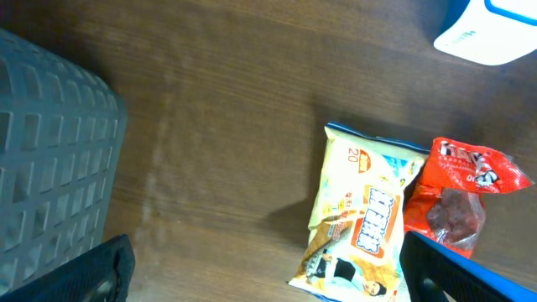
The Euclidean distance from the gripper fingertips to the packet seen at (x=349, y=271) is 25.9 centimetres.
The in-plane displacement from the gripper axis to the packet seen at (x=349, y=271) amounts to 9.3 centimetres right and 19.0 centimetres down.
